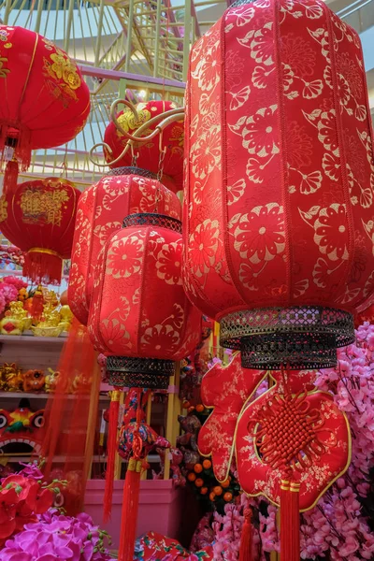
> How long would the red chinese lantern near (107, 222) be if I held it up to a ruler in cm?
48 cm
> How long would the large red lantern near (143, 303) be if I held it up to a ruler in cm?
44 cm
> How long would the red tassel near (111, 453) be if I held it up to a ruler in cm?
37 cm
> How long would the lantern black fringe trim near (288, 337) be if I held it up to a ruler in cm?
26 cm
> Is the large red lantern near (143, 303) more than 42 cm wide, edge to edge?
No
